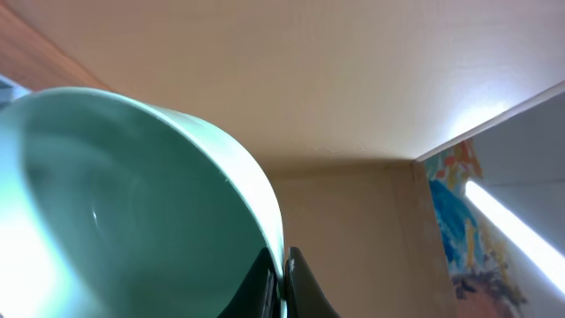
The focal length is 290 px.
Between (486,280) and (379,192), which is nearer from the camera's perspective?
(379,192)

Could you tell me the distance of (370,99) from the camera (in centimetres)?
52.4

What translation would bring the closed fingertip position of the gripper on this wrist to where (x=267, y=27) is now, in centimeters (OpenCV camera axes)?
(-1.7, -18.0, 22.3)

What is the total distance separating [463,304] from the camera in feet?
7.725

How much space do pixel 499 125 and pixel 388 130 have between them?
2.465 meters

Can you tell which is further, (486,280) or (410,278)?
(486,280)

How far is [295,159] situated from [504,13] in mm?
588

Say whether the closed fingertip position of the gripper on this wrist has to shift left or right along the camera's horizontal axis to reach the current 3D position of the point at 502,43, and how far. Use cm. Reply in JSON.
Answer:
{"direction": "right", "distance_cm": 30.5}

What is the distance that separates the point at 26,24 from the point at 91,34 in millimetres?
51

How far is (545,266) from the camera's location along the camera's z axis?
5.477 ft

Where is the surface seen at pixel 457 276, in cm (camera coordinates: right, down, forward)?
(147.0, 98.3, 239.7)

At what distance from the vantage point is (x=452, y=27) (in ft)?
1.150

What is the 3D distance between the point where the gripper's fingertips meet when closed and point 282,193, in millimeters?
975

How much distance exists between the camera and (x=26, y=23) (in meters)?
0.272

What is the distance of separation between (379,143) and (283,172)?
340mm

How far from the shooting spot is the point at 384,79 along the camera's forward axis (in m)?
0.454

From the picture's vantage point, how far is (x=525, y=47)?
15.96 inches

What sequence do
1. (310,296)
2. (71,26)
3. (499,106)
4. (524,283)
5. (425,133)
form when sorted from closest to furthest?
(310,296)
(71,26)
(499,106)
(425,133)
(524,283)

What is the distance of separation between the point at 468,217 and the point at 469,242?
209 mm

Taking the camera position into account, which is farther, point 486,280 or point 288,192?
point 486,280

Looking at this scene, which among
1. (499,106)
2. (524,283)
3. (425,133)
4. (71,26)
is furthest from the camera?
(524,283)

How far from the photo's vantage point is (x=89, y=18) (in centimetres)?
27.7

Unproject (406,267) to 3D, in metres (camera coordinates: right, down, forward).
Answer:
(0.433, 0.379, 1.004)

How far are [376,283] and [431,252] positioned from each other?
22.3cm

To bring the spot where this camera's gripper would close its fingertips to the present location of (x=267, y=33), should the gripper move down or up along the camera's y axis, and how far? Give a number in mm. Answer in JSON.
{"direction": "up", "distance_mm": 178}

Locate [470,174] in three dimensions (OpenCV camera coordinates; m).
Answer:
(1.669, 0.132, 2.533)

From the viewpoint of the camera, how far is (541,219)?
7.520 feet
